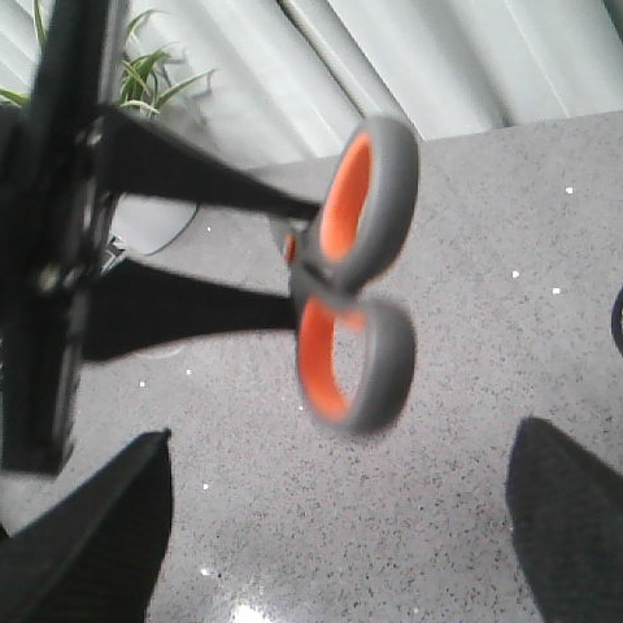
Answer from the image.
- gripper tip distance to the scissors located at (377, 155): 8.2 cm.
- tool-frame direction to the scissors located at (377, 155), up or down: Up.
